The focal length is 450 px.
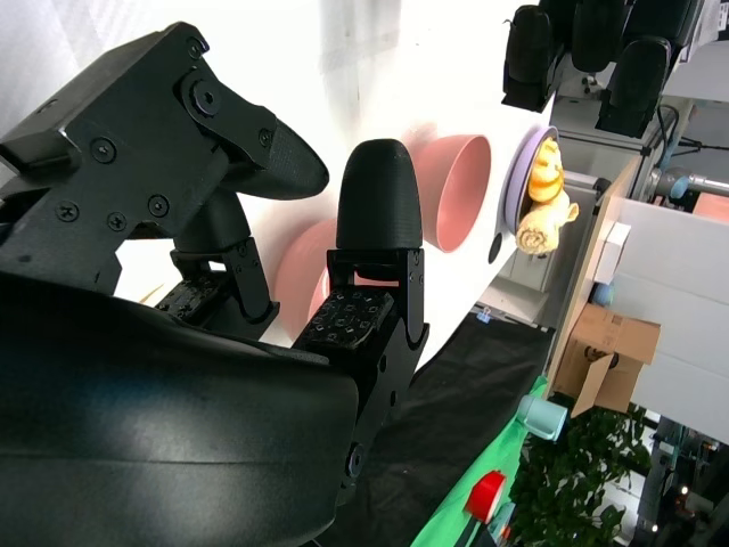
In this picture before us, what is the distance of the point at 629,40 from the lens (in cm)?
23.3

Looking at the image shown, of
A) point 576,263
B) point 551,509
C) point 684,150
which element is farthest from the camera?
point 551,509

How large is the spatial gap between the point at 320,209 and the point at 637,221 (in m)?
1.79

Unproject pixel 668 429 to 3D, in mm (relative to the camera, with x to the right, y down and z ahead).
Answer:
(2718, 1377, 4013)

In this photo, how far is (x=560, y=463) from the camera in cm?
334.7

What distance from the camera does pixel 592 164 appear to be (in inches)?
71.88

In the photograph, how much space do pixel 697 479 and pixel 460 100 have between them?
496.9 centimetres

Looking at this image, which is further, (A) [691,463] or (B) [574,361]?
(A) [691,463]

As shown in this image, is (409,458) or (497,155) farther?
(409,458)

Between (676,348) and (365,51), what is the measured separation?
2076 mm

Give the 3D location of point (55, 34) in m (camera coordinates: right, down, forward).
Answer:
(-0.124, -0.096, 0.176)

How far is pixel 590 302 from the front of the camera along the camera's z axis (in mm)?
1940

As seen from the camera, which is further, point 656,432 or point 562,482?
point 656,432

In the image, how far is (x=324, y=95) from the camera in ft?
1.02

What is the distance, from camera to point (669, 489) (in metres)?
4.11

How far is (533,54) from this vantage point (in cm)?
23.6

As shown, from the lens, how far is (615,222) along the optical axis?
1744 mm

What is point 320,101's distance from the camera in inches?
12.22

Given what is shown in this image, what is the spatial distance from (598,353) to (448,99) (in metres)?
1.68

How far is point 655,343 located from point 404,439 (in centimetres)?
139.6

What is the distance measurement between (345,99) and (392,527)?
2.396 feet

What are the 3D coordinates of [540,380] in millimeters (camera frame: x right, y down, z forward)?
(415, 248, 1073)

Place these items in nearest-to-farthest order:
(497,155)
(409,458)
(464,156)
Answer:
(464,156)
(497,155)
(409,458)
